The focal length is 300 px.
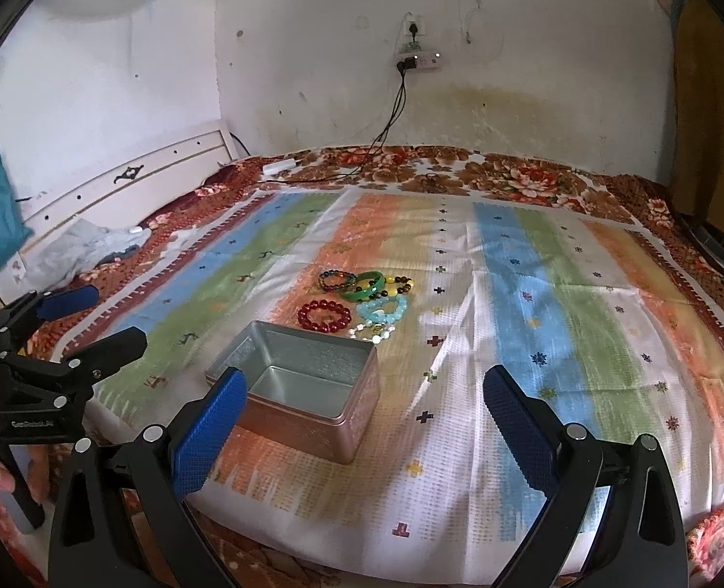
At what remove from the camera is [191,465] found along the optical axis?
64mm

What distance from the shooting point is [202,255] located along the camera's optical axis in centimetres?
58.9

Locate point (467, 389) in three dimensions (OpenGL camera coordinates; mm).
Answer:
(109, -100, -285)

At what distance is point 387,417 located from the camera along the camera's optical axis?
26.6 cm

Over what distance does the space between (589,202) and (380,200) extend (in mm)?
708

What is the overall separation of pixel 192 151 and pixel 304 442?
1316 millimetres

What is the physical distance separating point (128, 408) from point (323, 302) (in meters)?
0.315

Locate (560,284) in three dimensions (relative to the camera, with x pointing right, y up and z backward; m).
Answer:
(0.337, 0.015, -0.422)

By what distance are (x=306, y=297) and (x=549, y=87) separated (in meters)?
1.134

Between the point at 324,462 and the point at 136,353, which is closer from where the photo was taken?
the point at 136,353

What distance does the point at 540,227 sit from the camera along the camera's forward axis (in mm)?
625

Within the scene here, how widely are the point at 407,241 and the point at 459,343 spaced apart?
28.1 centimetres

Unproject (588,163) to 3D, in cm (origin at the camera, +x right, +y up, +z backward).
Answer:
(89.7, 52.0, -83.8)

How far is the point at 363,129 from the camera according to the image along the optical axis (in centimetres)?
108.1

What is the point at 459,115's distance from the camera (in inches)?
36.71

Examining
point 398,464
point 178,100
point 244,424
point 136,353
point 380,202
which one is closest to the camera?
point 136,353

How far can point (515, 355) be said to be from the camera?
0.321 metres

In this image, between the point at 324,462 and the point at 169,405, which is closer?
the point at 324,462

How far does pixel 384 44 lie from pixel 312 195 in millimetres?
694

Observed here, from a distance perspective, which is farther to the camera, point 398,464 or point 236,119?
point 236,119

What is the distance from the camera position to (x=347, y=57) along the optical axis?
904 mm

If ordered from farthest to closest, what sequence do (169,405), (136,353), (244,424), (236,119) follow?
1. (236,119)
2. (169,405)
3. (244,424)
4. (136,353)

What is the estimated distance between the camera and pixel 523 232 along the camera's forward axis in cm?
59.6
